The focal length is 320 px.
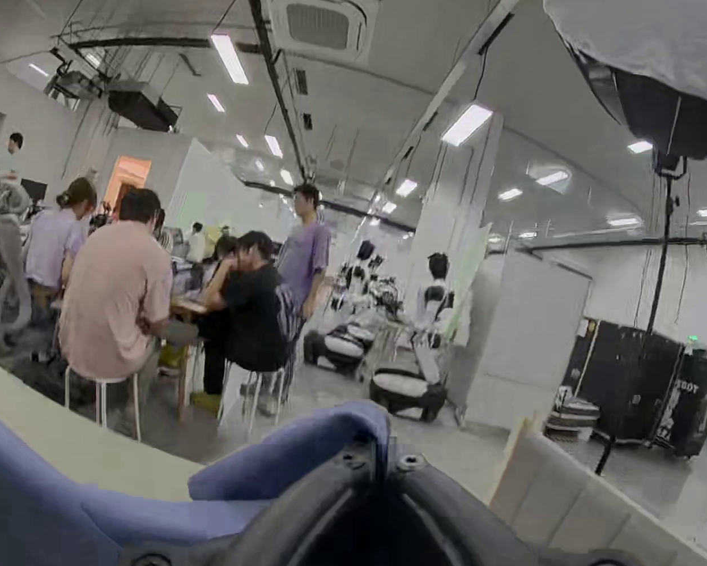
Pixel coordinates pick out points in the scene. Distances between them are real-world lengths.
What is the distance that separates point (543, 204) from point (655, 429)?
559.3 cm

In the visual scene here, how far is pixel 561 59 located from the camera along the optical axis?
3290 millimetres

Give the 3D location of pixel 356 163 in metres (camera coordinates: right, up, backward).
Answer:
(0.040, 3.223, -8.348)

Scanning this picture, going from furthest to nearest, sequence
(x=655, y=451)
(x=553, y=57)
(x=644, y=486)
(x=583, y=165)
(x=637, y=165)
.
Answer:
1. (x=583, y=165)
2. (x=637, y=165)
3. (x=553, y=57)
4. (x=655, y=451)
5. (x=644, y=486)

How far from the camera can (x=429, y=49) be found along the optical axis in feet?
13.908

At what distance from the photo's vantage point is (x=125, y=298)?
1120 mm

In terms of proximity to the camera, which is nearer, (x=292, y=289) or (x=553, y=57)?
(x=292, y=289)

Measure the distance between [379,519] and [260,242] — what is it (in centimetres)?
187.5

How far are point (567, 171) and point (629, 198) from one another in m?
1.883

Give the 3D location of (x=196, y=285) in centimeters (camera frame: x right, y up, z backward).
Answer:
(-101.8, -0.9, -194.3)

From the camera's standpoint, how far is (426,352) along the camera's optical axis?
9.529 feet

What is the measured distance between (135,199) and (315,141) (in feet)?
25.185

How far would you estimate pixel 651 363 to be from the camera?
8.348 feet

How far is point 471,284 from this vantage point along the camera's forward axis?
10.903ft

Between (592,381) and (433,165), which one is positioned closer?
(592,381)

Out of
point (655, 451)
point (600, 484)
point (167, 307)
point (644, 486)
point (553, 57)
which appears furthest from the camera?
point (553, 57)

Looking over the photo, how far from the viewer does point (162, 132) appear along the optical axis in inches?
226.45

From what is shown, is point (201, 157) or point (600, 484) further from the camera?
point (201, 157)

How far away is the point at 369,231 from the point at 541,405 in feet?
18.318

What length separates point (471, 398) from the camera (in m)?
2.850

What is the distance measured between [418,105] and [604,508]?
6.915 metres

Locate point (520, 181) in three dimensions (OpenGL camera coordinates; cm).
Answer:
(370.6, 234.1, -638.0)

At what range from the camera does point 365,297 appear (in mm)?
3588
